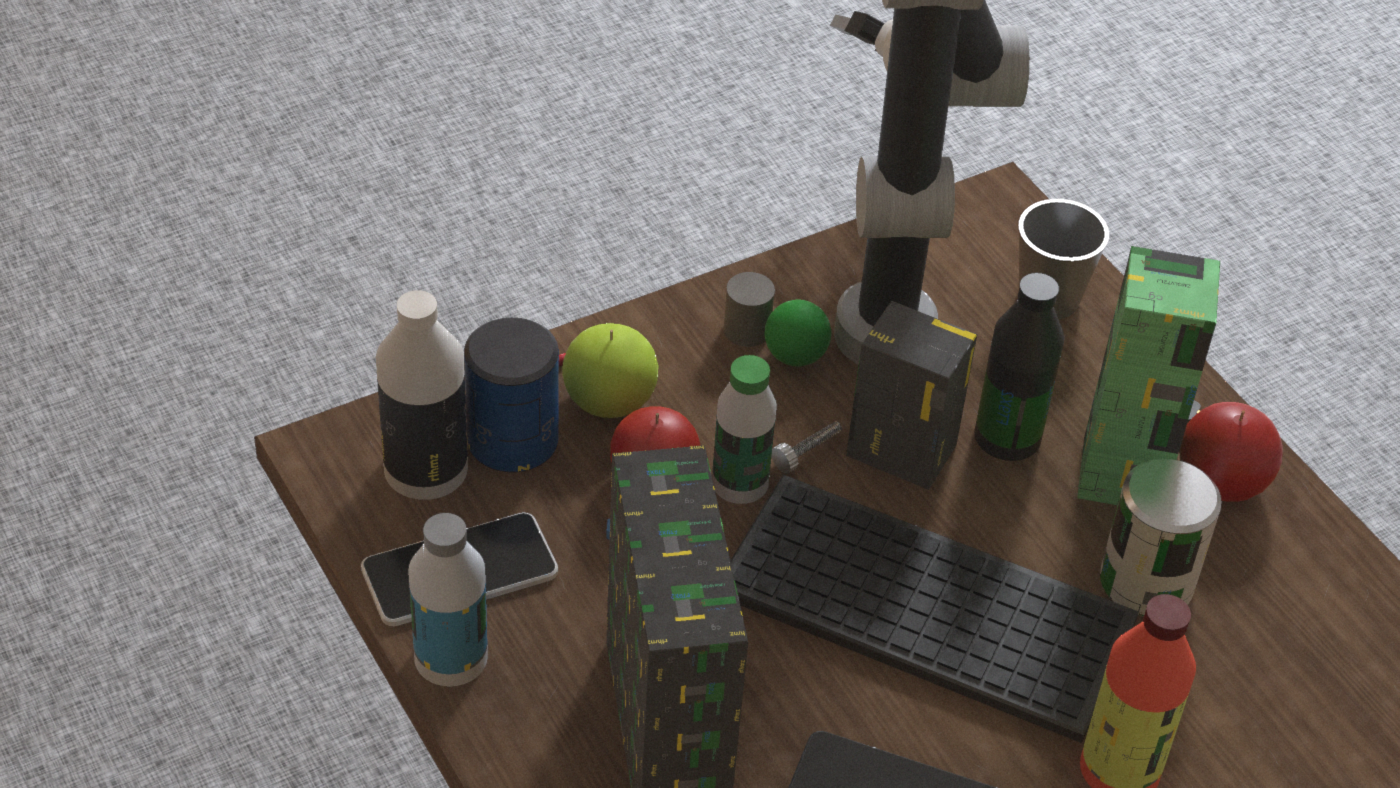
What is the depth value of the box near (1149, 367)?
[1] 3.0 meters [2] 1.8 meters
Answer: [2]
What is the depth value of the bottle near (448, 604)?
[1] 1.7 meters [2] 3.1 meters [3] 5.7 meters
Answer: [1]
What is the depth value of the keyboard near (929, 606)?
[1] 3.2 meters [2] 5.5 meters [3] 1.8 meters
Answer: [3]
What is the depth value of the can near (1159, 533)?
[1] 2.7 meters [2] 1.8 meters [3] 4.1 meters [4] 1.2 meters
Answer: [2]
